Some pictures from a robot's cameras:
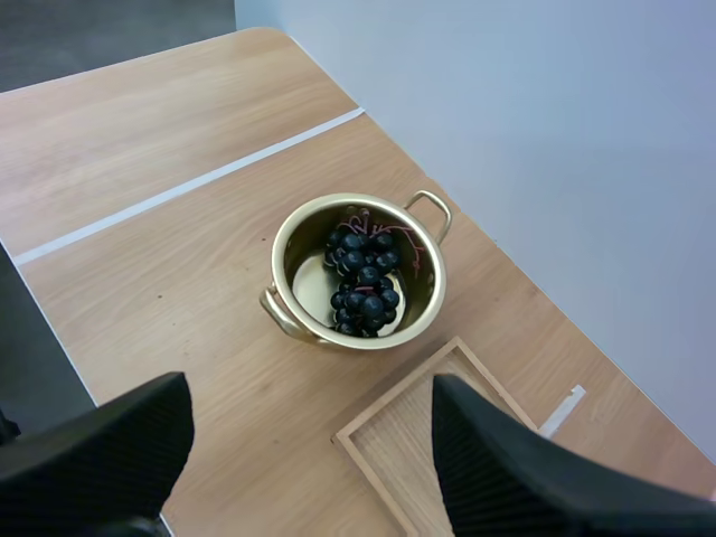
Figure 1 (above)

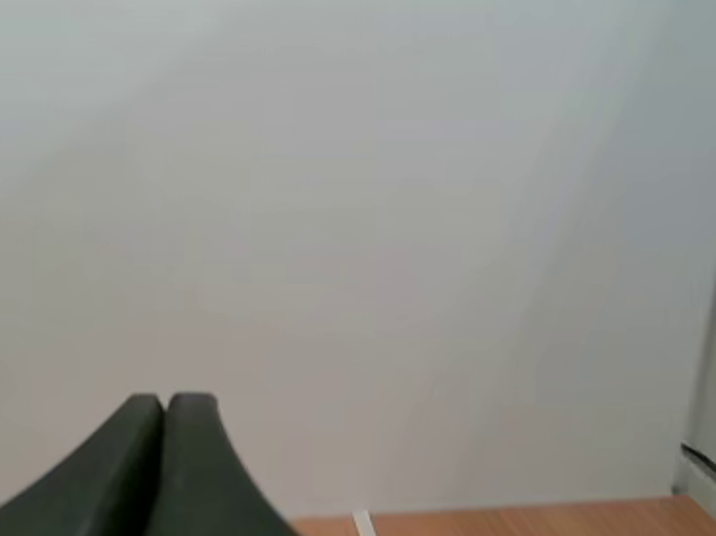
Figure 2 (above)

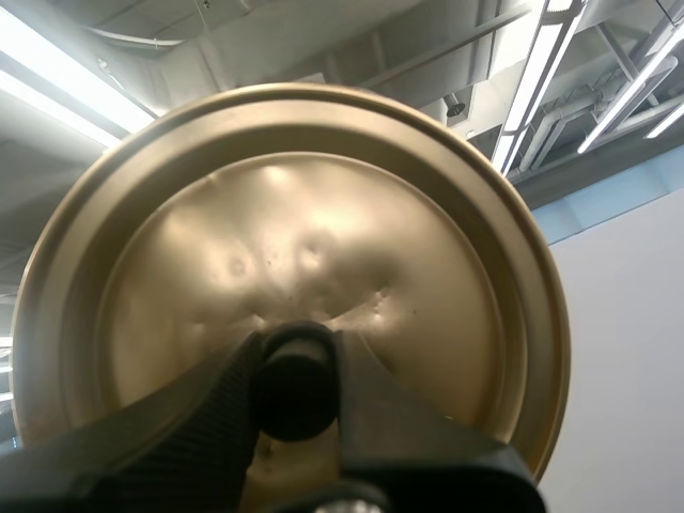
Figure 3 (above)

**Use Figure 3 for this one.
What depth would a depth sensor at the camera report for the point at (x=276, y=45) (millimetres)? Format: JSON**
{"result_mm": 1830}

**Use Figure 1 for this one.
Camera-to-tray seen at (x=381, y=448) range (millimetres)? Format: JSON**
{"result_mm": 388}

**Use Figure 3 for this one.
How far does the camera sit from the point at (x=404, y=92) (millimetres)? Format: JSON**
{"result_mm": 2241}

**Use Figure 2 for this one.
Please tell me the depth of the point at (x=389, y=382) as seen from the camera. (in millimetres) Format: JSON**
{"result_mm": 562}

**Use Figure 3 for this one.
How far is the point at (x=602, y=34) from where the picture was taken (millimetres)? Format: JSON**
{"result_mm": 3419}

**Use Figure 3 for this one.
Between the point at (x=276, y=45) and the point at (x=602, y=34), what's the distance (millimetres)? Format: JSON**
{"result_mm": 3038}

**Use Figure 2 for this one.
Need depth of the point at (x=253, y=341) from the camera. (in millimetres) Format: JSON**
{"result_mm": 525}

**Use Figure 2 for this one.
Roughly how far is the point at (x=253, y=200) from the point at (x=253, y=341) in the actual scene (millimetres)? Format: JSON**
{"result_mm": 101}

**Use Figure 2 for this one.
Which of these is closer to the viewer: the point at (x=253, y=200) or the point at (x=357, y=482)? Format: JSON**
{"result": "point at (x=253, y=200)"}

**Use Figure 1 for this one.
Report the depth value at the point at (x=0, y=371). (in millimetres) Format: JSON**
{"result_mm": 989}

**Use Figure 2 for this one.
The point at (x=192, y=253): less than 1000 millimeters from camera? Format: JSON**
{"result": true}

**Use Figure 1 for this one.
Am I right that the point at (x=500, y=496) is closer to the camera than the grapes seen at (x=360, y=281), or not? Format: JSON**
{"result": true}

